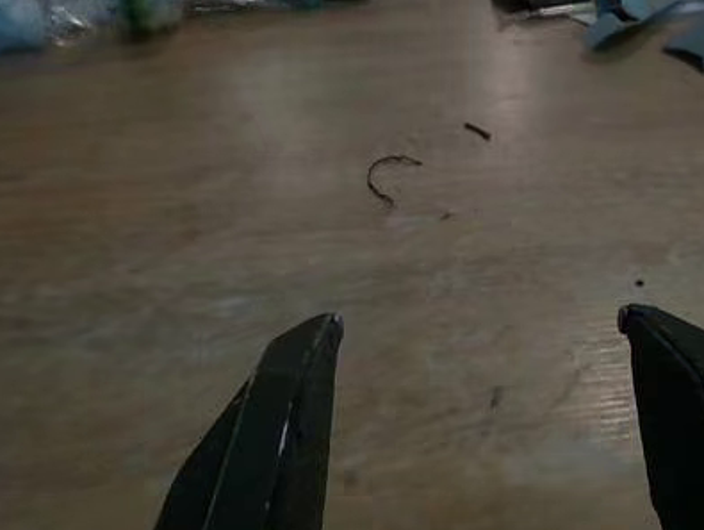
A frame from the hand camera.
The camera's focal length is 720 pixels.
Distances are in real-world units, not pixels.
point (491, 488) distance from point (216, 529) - 4.5 in.
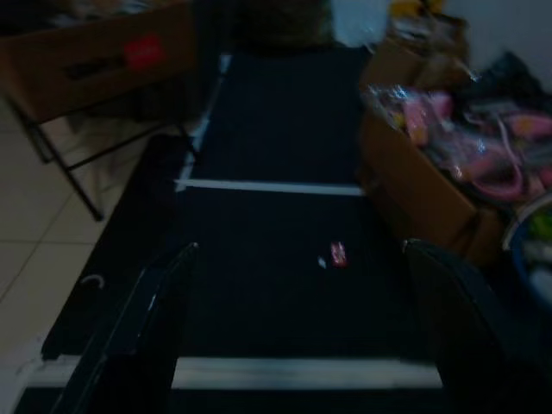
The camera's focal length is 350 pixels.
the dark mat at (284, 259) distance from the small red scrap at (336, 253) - 5.7 in.
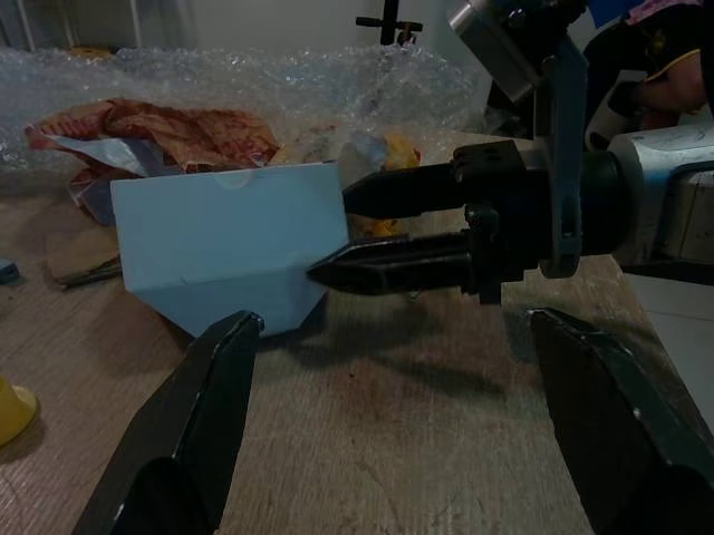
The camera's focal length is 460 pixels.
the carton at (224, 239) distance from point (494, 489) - 5.8 in.
